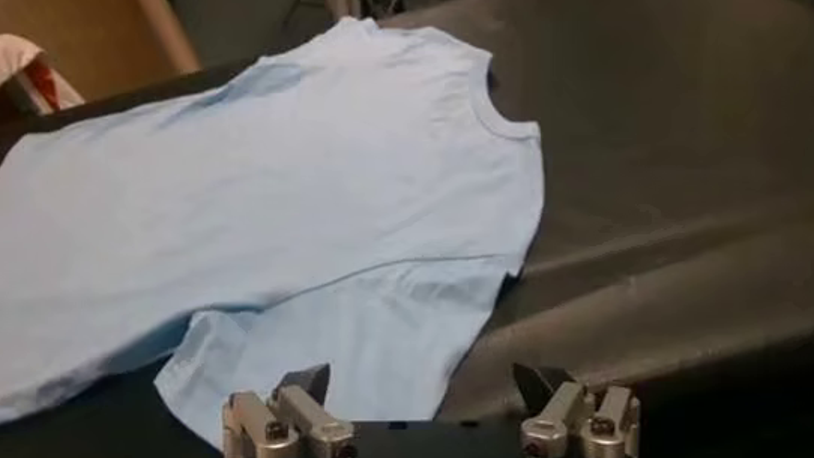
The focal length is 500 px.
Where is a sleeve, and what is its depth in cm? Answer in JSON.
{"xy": [353, 334], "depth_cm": 29.0}
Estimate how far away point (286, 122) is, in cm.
49.7
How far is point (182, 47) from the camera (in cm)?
150.1
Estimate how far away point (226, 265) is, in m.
0.359
